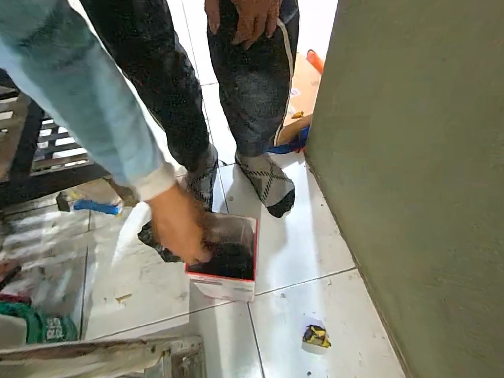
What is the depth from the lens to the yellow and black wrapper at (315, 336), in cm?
56.8
